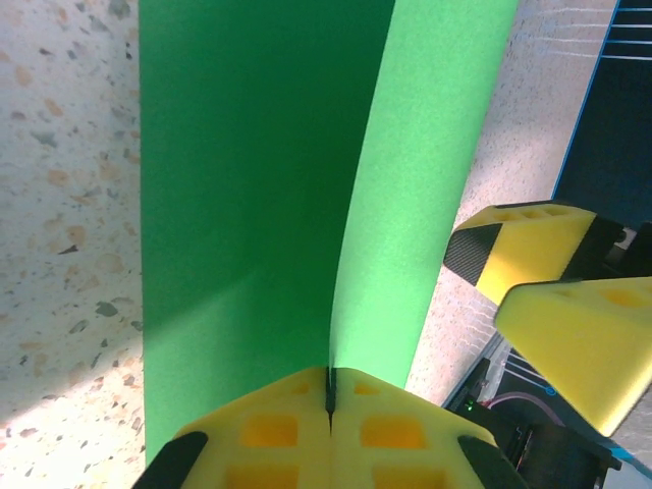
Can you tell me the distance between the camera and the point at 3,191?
6.3 cm

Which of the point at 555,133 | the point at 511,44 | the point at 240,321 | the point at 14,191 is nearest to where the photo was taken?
the point at 14,191

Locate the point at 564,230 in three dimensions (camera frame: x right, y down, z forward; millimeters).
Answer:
(99, -5, 163)

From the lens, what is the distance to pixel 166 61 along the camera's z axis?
0.245 ft

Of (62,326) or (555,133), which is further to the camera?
(555,133)

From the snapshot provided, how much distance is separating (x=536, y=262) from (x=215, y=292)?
0.443 feet

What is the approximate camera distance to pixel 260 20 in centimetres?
8.2

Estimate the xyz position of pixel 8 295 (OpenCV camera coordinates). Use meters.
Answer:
(-0.056, 0.009, 0.069)

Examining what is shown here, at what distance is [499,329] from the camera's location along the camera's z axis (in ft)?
0.391

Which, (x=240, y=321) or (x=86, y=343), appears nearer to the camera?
(x=86, y=343)

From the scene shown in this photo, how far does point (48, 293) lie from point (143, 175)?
0.028 m

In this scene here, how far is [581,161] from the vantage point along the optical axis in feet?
1.871

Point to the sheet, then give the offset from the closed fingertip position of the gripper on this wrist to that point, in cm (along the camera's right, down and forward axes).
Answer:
(255,152), offset (-1.8, -5.6, -0.1)

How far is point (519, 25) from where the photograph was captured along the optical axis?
0.741 feet

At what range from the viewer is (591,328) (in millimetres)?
104

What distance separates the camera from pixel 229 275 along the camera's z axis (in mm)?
101

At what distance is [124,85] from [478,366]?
53.0cm

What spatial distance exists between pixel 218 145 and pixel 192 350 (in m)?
0.053
